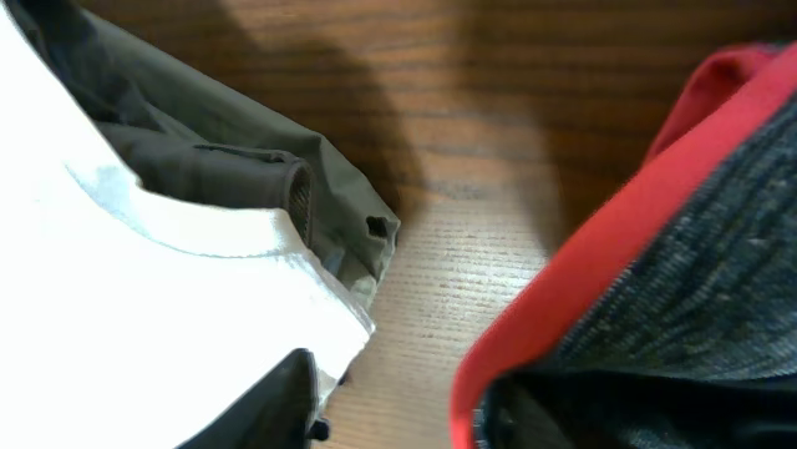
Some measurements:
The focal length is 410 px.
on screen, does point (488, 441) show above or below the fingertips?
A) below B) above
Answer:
A
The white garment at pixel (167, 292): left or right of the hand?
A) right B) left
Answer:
B
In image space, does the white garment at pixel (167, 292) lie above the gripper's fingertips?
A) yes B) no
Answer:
A
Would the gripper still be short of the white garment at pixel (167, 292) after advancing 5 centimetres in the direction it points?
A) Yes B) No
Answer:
B
